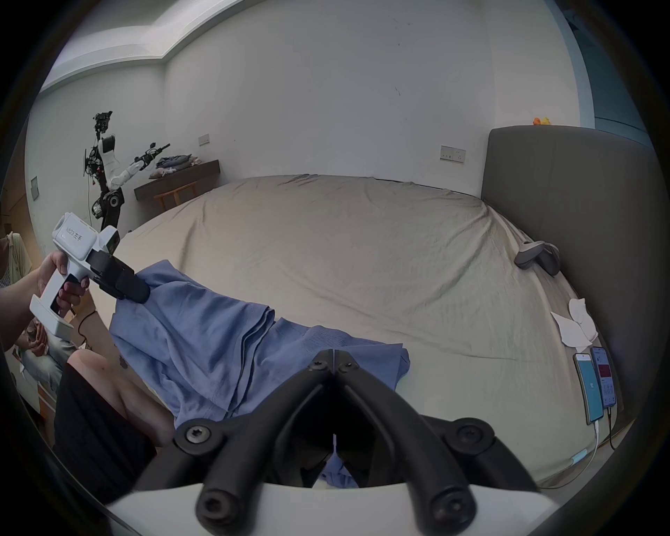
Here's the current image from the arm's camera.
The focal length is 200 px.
Q1. what is distance of the spot at pixel (274, 180) to the camera
Roughly is fine. Say it as you would aloud.
A1. One hundred thirty centimetres.

Q2. Distance of the spot at pixel (184, 223) from the lens? Roughly is fine. Say it as you would aloud.
A2. Seventy-one centimetres.

Q3. Order the spot at pixel (201, 174) and the spot at pixel (499, 234) by distance to the camera: which is closest?
A3. The spot at pixel (499, 234).

Q4. Now determine: the spot at pixel (311, 372) or the spot at pixel (405, 268), which is farther from the camera?
A4. The spot at pixel (405, 268).

Q5. Estimate, in the real 3D scene, the distance from the spot at pixel (308, 217) to the spot at pixel (274, 180). Roughly is fine. Say it as you would aloud.
A5. Eighty-five centimetres.

Q6. Let me know the depth of the spot at pixel (308, 217). Roughly is fine. Say it as you would aloud.
A6. Sixty-seven centimetres.

Q7. Calculate the distance from the spot at pixel (499, 234) to the spot at pixel (405, 268). Roughly is fine. Say it as you would aloud.
A7. Fifty-two centimetres.

